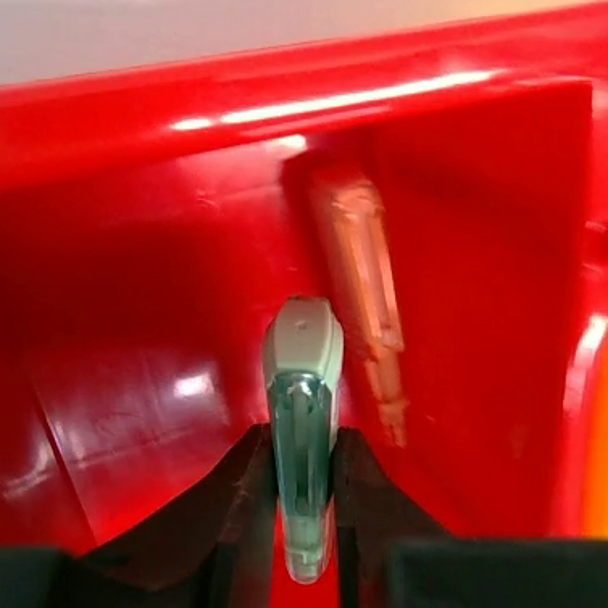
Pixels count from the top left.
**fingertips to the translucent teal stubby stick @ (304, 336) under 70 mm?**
Yes

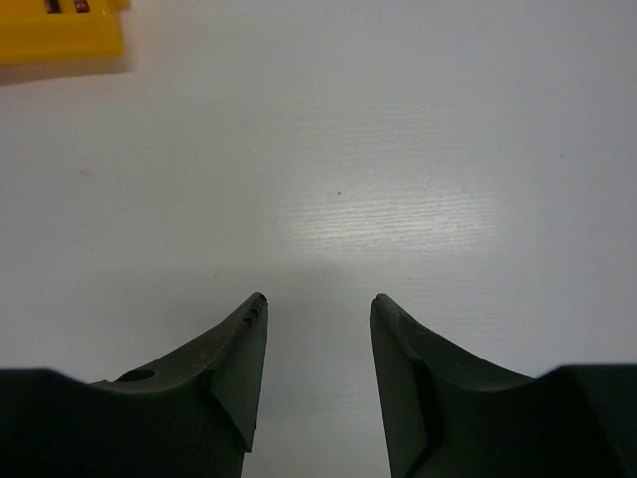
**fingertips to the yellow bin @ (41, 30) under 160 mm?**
No

